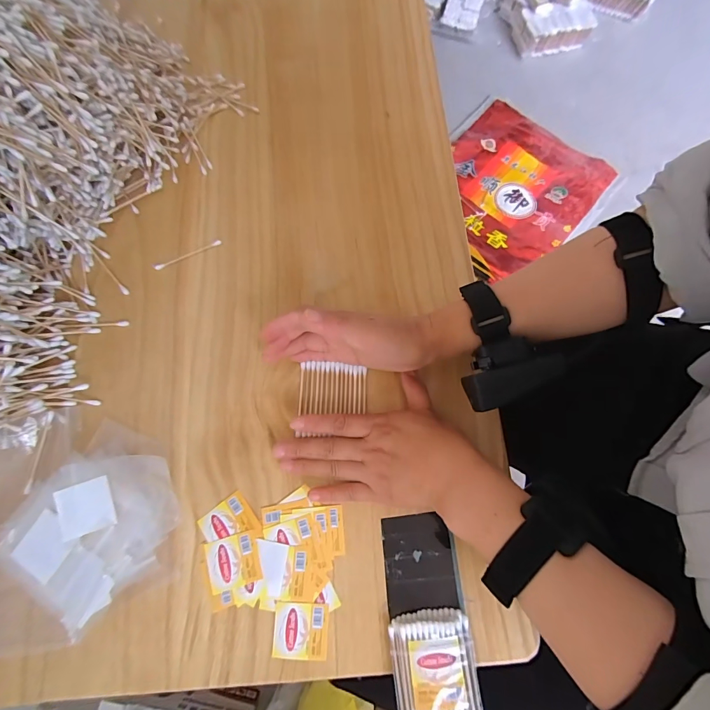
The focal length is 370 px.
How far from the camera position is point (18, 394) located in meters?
0.327

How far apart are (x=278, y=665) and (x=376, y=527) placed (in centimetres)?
12.7

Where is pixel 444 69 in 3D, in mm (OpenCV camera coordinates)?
(286, -914, 1170)

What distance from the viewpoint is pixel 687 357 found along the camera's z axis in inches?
12.93

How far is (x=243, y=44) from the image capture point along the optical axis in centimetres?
48.0

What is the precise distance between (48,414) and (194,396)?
0.130 metres

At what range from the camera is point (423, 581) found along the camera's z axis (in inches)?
11.96

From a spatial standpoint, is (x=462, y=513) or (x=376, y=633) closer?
(x=462, y=513)

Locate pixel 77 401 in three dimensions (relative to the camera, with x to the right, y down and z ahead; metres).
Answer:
(-0.257, 0.043, 0.340)

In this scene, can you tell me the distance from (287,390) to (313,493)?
0.095m

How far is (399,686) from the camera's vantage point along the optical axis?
0.912 ft

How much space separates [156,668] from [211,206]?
0.426 metres

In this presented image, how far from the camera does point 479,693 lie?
0.903 feet

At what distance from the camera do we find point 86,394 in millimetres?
345

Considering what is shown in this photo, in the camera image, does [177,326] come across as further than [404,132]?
No

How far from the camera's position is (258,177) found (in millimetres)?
413

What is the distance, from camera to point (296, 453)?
32.1cm

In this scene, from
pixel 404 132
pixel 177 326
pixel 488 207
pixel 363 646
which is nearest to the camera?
pixel 363 646

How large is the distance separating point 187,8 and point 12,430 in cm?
56.0

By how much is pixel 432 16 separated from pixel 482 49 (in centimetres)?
18.8

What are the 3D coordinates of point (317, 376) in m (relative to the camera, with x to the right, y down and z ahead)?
(-0.036, 0.021, 0.348)

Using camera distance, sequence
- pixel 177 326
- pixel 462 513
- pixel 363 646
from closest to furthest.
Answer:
pixel 462 513 < pixel 363 646 < pixel 177 326
